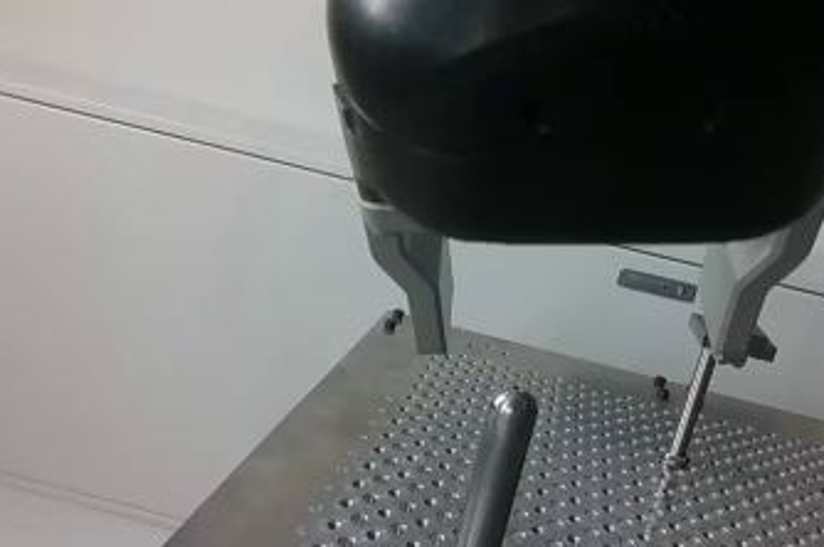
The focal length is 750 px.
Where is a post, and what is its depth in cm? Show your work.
Pixel: (499, 474)
Endpoints: (472, 476), (518, 488)
Size in pixels = sqrt((518 - 472)**2 + (488 - 476)**2) = 48 px
Real size ~ 1.1 cm
Depth = focal length * real size / size in pixels = 750 * 1.1 / 48 = 17.2 cm
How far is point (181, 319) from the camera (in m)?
1.207
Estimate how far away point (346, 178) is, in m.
1.121
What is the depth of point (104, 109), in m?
1.126
